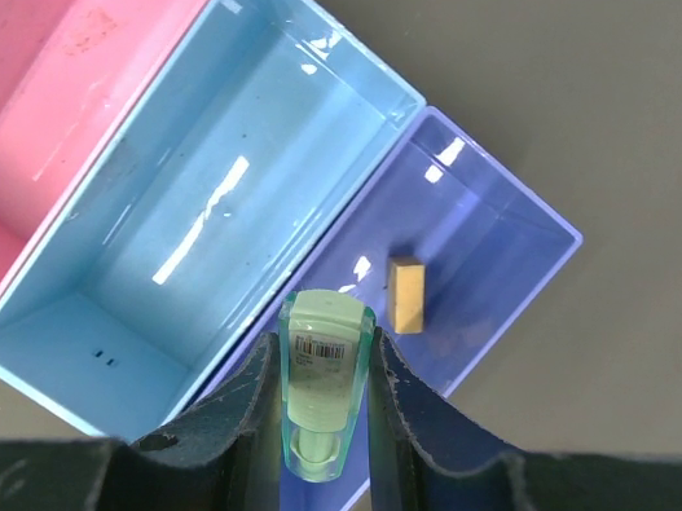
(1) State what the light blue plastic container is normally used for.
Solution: It is normally used for storing or sorting small items.
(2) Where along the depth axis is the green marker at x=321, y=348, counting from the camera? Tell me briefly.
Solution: Roughly 13.3 centimetres.
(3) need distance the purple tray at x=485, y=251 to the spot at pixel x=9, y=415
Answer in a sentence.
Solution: I get 25.6 centimetres.
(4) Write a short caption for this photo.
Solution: Gripper holding a green item over colourful bins
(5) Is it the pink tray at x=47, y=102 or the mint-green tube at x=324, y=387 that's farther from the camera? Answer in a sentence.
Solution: My answer is the pink tray.
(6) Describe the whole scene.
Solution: A dark gripper holds a pale green item with a barcode label and a clear green casing. Below it, pink, light blue and purple plastic bins sit side by side on a plain greyish-brown surface. A small tan block lies in the purple bin, while the light blue bin looks empty.
